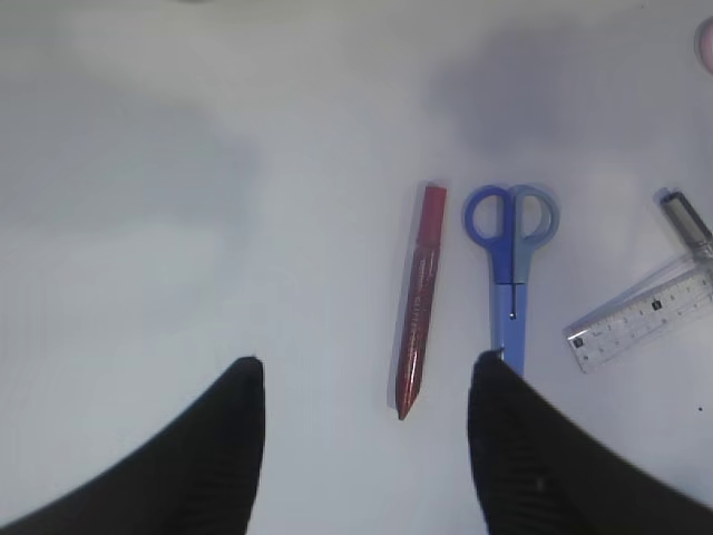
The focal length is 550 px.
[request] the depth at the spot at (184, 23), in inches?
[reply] 11.6 in
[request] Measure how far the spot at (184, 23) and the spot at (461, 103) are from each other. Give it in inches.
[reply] 6.2 in
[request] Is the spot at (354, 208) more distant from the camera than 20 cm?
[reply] yes
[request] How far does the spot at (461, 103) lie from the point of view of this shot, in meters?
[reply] 0.313 m
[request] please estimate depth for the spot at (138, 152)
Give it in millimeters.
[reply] 295 mm
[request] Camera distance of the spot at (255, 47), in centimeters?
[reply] 29.9 cm
